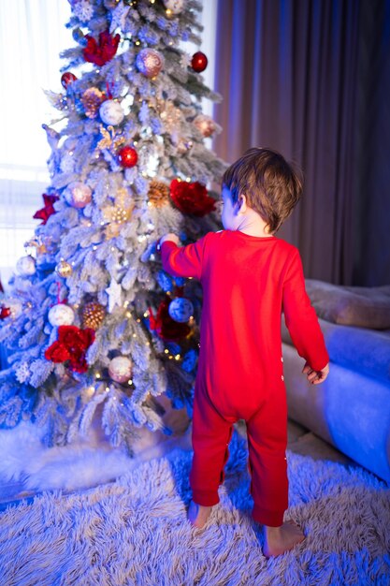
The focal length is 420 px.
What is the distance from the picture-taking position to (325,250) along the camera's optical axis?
3121 mm

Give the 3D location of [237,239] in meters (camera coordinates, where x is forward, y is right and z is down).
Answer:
(1.18, 0.12, -0.15)

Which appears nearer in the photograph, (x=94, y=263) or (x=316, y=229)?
(x=94, y=263)

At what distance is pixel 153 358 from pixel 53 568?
712mm

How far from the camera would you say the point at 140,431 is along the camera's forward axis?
5.95 ft

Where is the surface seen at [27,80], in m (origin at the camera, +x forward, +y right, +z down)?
(2.10, -0.84, -1.06)

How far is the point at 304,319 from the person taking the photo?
1.16 meters

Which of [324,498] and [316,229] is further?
[316,229]

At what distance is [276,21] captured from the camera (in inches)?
107

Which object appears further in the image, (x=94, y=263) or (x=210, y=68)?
(x=210, y=68)

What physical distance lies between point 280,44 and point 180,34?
153cm

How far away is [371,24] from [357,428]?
297cm

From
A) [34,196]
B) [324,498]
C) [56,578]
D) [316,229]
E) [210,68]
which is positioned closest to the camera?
[56,578]

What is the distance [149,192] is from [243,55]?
1655 millimetres

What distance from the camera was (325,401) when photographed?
5.86 feet

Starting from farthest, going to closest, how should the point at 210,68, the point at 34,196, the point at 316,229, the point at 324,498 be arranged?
the point at 316,229 > the point at 210,68 > the point at 34,196 > the point at 324,498

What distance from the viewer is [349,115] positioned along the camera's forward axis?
3.07 metres

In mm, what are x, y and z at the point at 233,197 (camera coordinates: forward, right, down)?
(1189, 109, -272)

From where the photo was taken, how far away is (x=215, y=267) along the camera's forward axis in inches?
47.1

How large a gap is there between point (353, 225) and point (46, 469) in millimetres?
2792

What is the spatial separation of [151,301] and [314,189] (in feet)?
6.43

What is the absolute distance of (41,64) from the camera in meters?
2.12

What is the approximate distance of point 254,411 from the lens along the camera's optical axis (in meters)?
1.19
